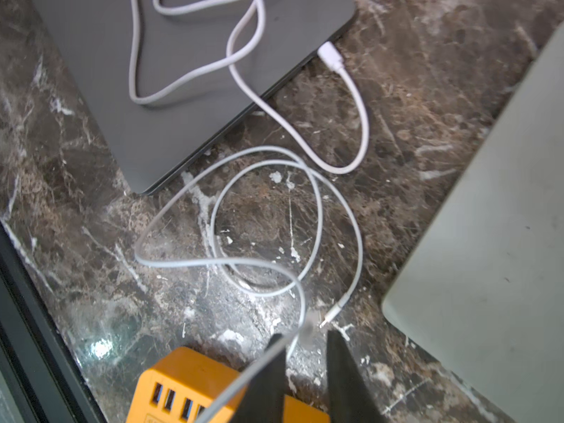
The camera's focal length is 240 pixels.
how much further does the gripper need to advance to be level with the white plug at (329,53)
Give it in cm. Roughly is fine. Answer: Approx. 14 cm
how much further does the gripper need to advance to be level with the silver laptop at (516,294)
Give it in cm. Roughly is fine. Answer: Approx. 4 cm
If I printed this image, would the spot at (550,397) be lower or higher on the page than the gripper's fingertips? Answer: Lower
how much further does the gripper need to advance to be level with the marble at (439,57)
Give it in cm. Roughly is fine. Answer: Approx. 14 cm
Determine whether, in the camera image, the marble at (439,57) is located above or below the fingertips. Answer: Above
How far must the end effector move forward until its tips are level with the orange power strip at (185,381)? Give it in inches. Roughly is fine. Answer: Approx. 1 in
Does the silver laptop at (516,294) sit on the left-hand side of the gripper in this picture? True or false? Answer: False
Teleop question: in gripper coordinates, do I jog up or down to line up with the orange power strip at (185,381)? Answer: Down
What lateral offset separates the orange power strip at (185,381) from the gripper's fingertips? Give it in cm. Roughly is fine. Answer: Left 8 cm
